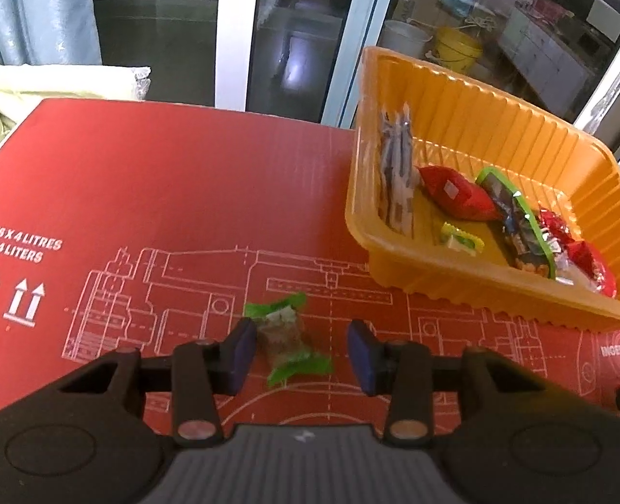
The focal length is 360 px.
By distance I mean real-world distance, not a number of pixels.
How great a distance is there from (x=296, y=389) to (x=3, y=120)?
905mm

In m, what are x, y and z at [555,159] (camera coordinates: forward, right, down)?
(0.283, 0.239, -0.087)

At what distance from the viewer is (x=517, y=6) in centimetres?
74.5

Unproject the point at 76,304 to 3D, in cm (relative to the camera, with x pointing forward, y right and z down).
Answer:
(15.9, -12.1, 2.8)

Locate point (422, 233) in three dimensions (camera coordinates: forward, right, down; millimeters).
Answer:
(233, 75, -12)

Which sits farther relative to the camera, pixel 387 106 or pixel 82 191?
pixel 387 106

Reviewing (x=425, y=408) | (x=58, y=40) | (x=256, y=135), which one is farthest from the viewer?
(x=58, y=40)

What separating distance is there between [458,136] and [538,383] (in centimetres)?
26.7

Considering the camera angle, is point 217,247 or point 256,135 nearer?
point 217,247

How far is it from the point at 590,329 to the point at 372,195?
0.21 meters

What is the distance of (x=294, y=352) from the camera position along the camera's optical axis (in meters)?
0.16

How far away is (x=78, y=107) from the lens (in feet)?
0.81

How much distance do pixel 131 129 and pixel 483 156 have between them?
30.0cm

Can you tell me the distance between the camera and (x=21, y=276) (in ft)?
0.52

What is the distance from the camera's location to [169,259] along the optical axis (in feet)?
0.61

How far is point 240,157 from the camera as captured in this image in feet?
0.79

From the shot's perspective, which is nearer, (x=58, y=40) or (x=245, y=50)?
(x=58, y=40)

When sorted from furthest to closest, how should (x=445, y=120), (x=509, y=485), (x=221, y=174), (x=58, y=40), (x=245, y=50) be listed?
(x=245, y=50), (x=58, y=40), (x=445, y=120), (x=221, y=174), (x=509, y=485)

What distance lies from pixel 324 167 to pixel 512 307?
158 mm

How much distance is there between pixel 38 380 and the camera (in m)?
0.13

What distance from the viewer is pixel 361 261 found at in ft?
0.69

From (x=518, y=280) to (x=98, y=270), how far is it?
20.9cm

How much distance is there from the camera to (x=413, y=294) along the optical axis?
204 mm
